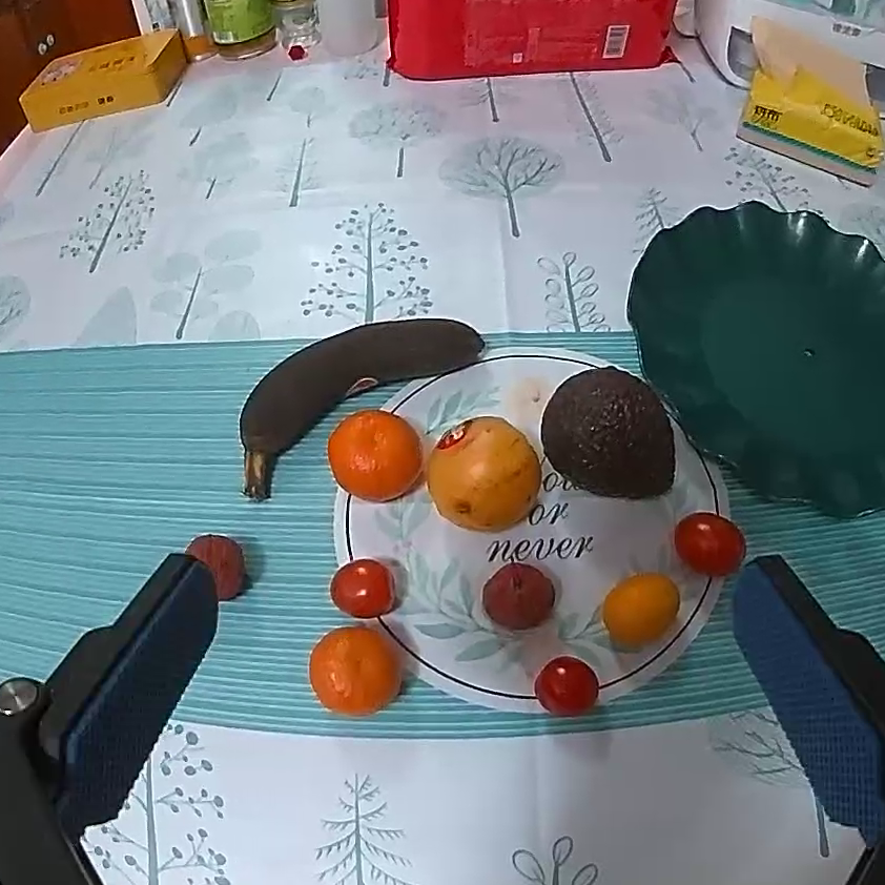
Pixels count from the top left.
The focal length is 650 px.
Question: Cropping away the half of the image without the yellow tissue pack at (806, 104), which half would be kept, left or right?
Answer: right

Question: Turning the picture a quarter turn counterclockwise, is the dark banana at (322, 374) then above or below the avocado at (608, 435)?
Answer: below

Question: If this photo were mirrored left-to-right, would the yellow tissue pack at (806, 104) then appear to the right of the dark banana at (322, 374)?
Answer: no

